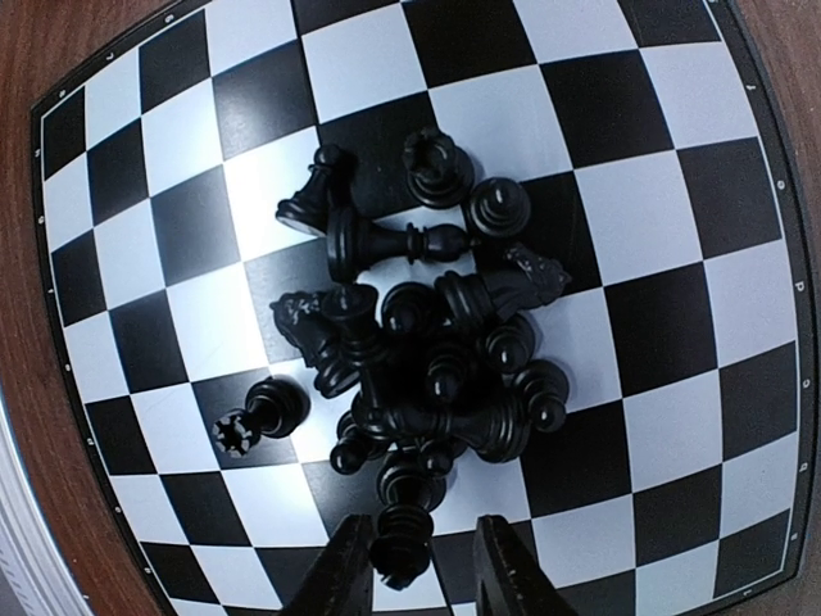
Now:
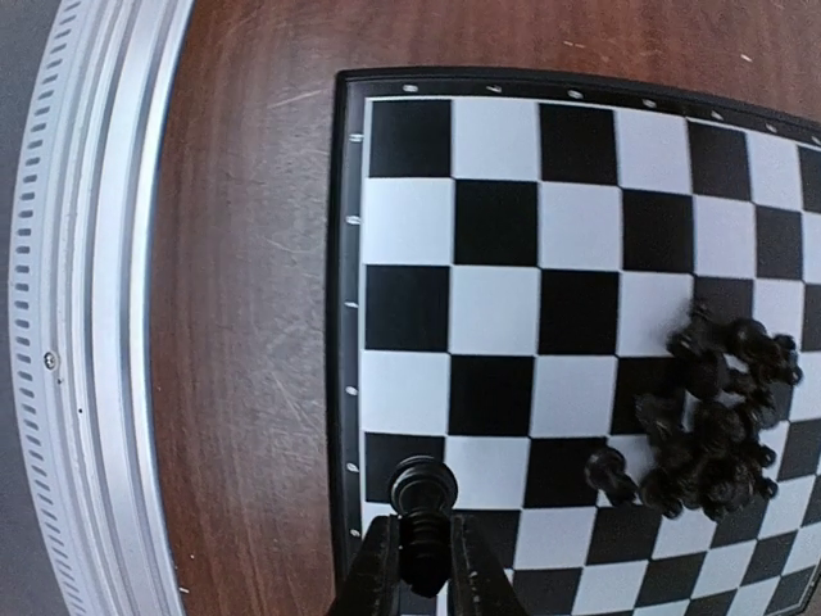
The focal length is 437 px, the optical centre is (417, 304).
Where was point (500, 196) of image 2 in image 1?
[115, 148]
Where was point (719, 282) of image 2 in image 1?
[357, 119]
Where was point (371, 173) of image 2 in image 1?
[46, 176]
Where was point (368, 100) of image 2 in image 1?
[42, 119]
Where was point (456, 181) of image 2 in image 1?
[87, 153]
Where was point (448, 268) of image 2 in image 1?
[92, 231]
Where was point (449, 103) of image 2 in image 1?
[83, 89]
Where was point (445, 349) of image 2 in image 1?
[104, 306]
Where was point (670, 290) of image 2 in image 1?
[284, 157]
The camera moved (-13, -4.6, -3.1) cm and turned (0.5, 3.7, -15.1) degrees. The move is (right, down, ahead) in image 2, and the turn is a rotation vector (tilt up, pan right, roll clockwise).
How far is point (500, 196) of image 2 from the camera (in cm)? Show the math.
Match in image 1: (115, 148)
Lens distortion: too large to triangulate
Estimated depth ~ 15.1 cm
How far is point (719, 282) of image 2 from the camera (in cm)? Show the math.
Match in image 1: (357, 119)
Lens distortion: too large to triangulate
Estimated depth ~ 14.4 cm
